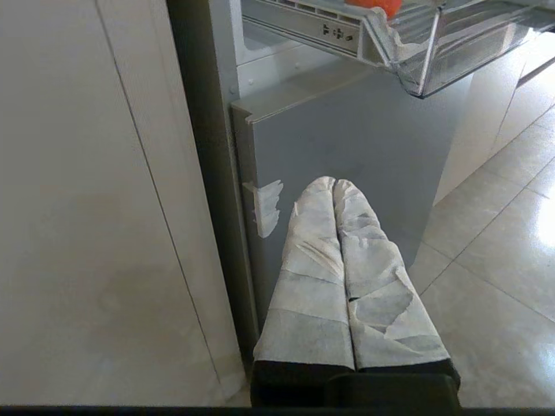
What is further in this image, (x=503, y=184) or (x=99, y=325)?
(x=503, y=184)

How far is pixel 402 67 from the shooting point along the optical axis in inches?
13.99

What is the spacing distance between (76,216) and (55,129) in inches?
4.28

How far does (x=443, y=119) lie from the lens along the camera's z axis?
2.837ft

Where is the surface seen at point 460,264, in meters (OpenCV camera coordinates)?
(0.672, 0.206, 1.337)

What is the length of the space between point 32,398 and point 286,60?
0.587 metres

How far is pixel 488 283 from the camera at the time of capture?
128.1 centimetres

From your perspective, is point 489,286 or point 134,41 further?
point 489,286

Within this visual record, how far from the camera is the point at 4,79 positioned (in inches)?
13.11

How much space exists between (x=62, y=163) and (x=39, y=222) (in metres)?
0.073

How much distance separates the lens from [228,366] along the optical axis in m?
0.892

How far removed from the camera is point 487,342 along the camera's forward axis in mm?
1126

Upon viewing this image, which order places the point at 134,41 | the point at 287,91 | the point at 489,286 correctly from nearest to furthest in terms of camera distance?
the point at 134,41 → the point at 287,91 → the point at 489,286

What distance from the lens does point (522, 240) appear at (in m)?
1.414

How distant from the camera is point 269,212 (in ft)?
1.881

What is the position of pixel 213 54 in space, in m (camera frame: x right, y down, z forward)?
(-0.074, -0.180, 0.445)

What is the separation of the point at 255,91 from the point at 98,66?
20.0 cm

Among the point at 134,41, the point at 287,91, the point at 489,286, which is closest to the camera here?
the point at 134,41

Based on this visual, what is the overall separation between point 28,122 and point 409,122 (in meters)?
0.638

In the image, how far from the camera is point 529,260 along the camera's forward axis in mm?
1351

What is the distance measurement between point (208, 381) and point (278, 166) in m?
0.575

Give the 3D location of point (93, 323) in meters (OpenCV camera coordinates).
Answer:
(-0.258, 0.163, 0.541)

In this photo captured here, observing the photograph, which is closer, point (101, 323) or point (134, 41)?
point (134, 41)
